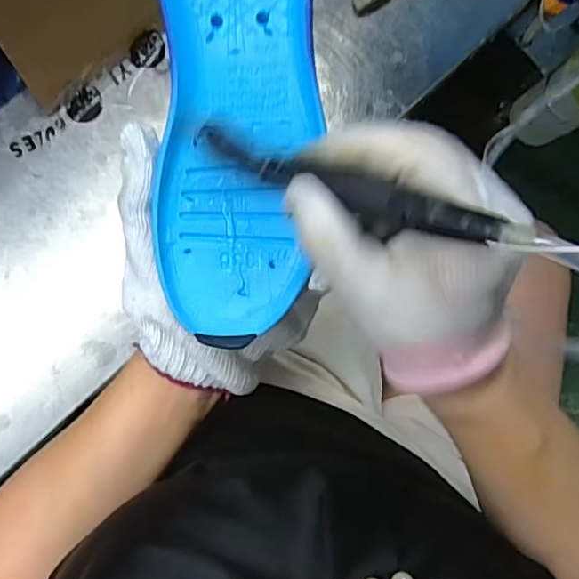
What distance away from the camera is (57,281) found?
465 mm

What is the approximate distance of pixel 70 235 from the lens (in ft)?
1.53

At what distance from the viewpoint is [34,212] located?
0.46m

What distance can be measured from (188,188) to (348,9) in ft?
1.07

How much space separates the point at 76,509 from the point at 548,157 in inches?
50.27

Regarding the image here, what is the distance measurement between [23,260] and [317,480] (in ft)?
1.10

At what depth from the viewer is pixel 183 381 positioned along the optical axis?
0.30m

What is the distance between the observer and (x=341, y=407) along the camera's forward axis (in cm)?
44.0

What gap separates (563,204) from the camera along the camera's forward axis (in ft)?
4.29

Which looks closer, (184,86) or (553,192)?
(184,86)

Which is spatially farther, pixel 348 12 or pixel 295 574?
pixel 348 12

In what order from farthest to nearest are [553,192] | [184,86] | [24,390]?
[553,192], [24,390], [184,86]

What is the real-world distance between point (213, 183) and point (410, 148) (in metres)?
0.12

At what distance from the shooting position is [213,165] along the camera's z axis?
10.94 inches

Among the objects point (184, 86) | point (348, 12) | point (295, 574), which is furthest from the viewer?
point (348, 12)

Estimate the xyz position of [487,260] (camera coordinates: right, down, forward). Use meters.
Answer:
(0.068, -0.010, 0.198)

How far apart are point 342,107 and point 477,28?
0.474 feet

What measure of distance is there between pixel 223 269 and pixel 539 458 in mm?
182

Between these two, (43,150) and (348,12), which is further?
(348,12)

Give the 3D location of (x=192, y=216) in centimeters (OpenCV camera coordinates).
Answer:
(-5.1, -3.7, 27.9)

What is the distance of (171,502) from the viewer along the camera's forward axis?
28.2 centimetres

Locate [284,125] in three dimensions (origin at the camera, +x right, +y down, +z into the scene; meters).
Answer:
(-0.004, -0.081, 0.278)

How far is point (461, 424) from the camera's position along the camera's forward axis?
0.877 feet
